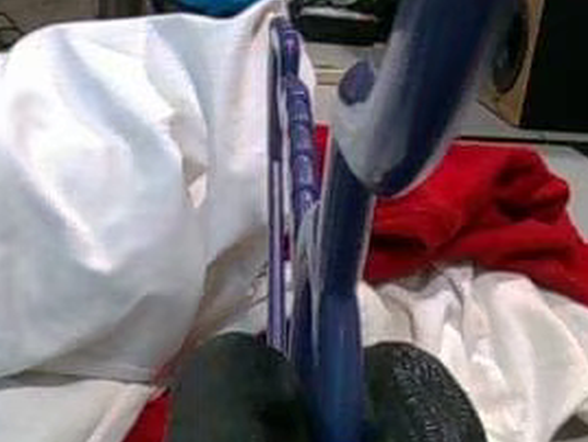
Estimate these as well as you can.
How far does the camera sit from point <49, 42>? 373 millimeters.
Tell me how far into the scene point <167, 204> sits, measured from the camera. 334 millimeters.
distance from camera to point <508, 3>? 56 millimeters.
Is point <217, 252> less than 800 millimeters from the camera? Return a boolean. True
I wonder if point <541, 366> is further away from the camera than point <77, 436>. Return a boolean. True
